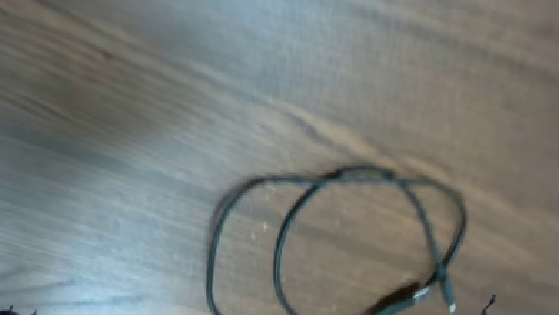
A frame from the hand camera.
[request] Relative to the spot at [57, 133], how far back does the spot at [445, 281] sit (millimeters)?
[reply] 117 mm
[request] Relative to the spot at [110, 152], how far back does the spot at [349, 274] sit (millimeters)?
[reply] 80 mm
[request] Looking at this photo, what's the depth of the spot at [169, 13] (millimeters)?
[reply] 263 mm
[request] Measure the straight-line distance from the spot at [220, 236] to the spot at [349, 274]. Answer in millimeters.
[reply] 109 mm
[request] Give me the depth of the spot at [105, 314]. Answer in millimeters.
[reply] 315 mm
[request] I'm wondering how far the spot at [57, 133] is from the spot at [105, 314]. Answer in millimeters.
[reply] 133 mm
[request] Estimate, in the real 3D scene, the distance from the spot at [110, 152] to the spot at [169, 13]. Answer in millimeters.
[reply] 90 mm
